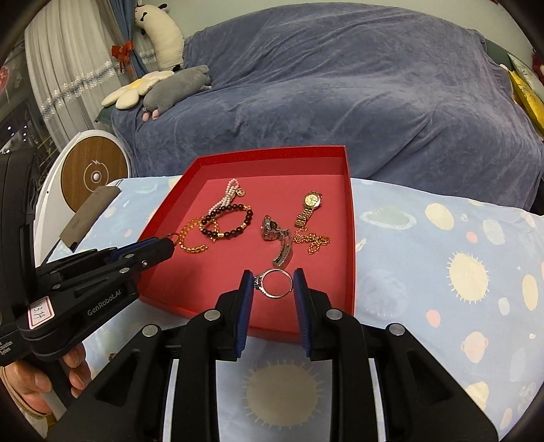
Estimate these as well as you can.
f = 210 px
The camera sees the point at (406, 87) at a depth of 562mm.
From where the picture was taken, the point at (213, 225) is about 276mm away.
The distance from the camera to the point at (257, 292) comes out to 200mm.
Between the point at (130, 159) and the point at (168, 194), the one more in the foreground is the point at (168, 194).
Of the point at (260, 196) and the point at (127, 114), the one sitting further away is the point at (127, 114).
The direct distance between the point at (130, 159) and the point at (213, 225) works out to 1103mm.
